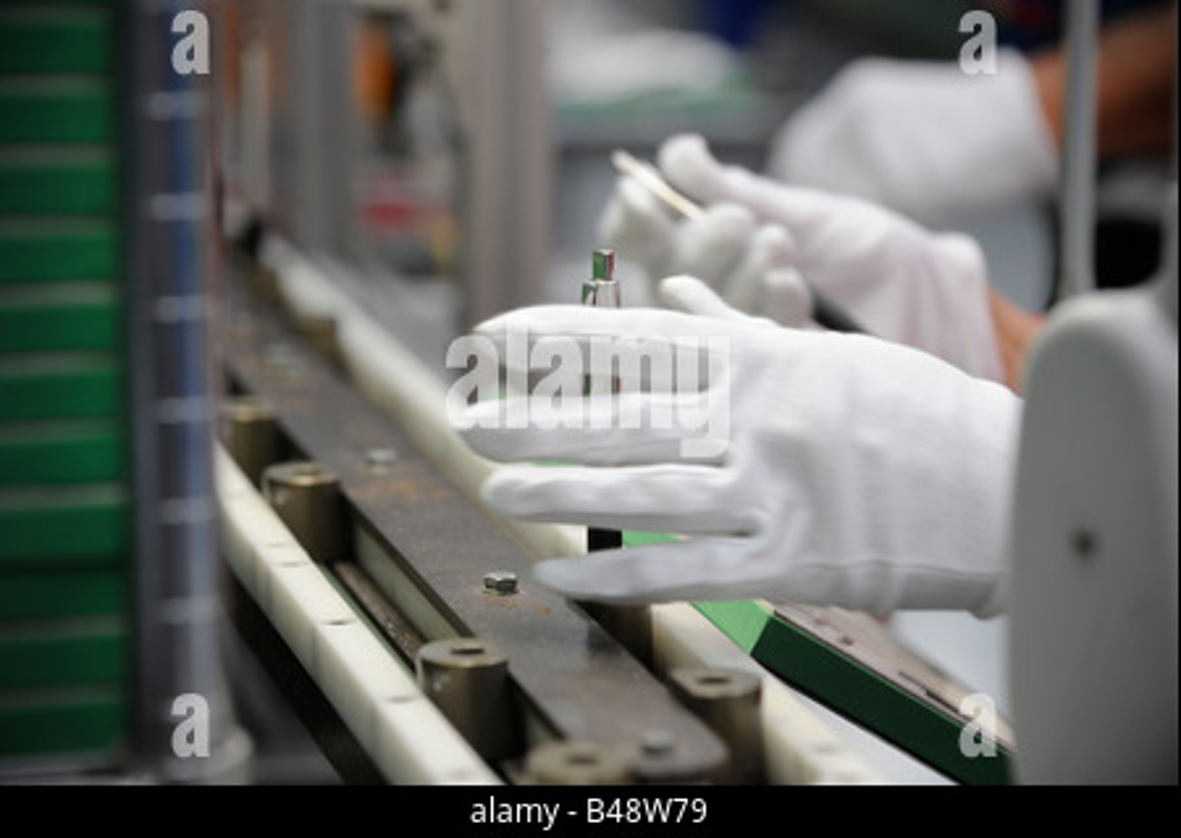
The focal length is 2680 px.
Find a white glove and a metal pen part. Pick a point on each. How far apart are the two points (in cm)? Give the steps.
White glove: at (778, 476), depth ≈ 95.1 cm
Metal pen part: at (602, 298), depth ≈ 102.9 cm
Gap in the image plane ≈ 9.1 cm
Depth gap = 102.9 − 95.1 = 7.8 cm
Total distance = √(gap in the image plane² + depth gap²) = √(9.1² + 7.8²) = 12.0 cm
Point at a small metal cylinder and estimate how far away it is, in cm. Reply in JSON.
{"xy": [473, 694], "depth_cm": 92.7}
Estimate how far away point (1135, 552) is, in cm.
79.6
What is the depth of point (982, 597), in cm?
98.2
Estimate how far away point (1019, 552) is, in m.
0.834
